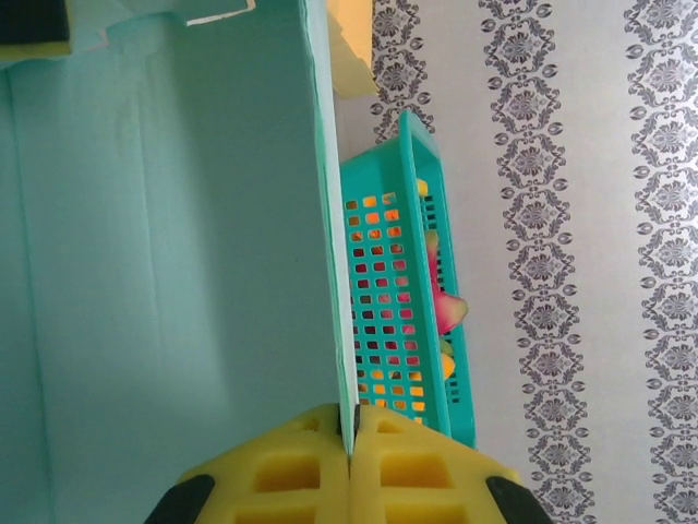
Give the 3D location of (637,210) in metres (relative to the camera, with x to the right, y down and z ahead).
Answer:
(0.307, -0.060, 0.452)

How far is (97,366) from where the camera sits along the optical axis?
14.6 centimetres

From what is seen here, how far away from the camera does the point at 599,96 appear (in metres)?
0.44

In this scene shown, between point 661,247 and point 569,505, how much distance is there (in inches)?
13.22

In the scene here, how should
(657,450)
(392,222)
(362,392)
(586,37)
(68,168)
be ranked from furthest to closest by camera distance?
(657,450), (586,37), (362,392), (392,222), (68,168)

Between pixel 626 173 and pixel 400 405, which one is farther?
pixel 626 173

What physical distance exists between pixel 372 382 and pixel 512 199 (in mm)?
296

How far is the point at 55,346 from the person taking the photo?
0.15 metres

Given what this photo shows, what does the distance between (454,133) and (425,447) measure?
46.4 cm

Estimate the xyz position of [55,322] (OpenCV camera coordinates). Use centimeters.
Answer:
(-10.1, 1.9, 14.6)

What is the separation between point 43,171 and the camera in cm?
13.7

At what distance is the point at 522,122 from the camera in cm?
46.5

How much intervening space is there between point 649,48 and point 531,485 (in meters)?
0.51

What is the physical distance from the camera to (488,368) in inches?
20.77

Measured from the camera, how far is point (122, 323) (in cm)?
14.5

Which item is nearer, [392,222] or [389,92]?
[392,222]

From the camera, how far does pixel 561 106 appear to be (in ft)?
1.48
